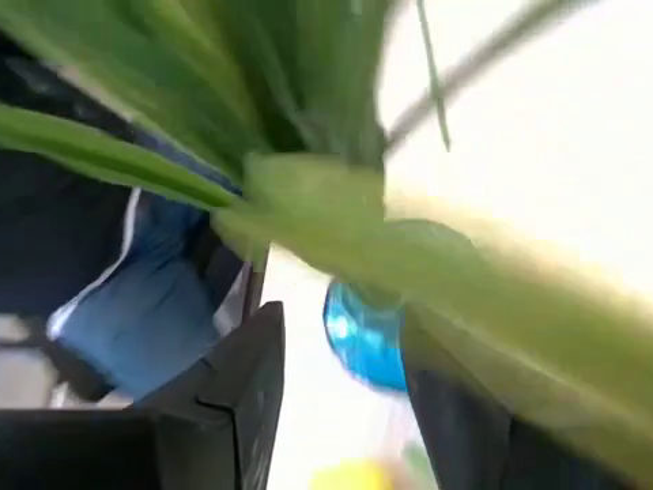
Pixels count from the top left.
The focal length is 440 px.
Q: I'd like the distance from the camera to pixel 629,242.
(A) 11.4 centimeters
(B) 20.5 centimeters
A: B
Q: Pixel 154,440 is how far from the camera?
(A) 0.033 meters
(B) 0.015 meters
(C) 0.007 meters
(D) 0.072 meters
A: A
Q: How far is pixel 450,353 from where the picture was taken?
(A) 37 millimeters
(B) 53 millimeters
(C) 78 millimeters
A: C
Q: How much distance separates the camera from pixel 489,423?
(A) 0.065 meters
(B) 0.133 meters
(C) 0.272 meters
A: A
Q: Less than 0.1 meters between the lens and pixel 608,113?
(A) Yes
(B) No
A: B
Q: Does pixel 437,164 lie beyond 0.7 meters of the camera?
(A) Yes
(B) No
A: B
